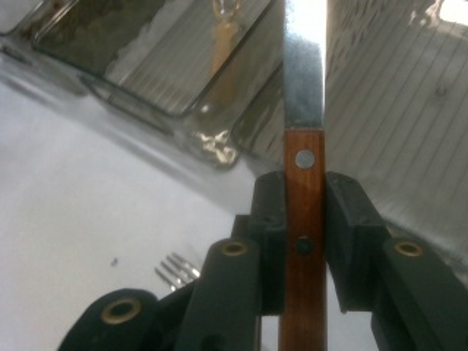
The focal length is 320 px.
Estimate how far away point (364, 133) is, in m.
0.228
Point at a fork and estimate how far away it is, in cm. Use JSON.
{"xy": [176, 271], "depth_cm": 21.7}
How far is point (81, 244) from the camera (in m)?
0.240
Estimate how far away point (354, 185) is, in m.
0.089
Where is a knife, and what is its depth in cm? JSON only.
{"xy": [303, 318], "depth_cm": 8.6}
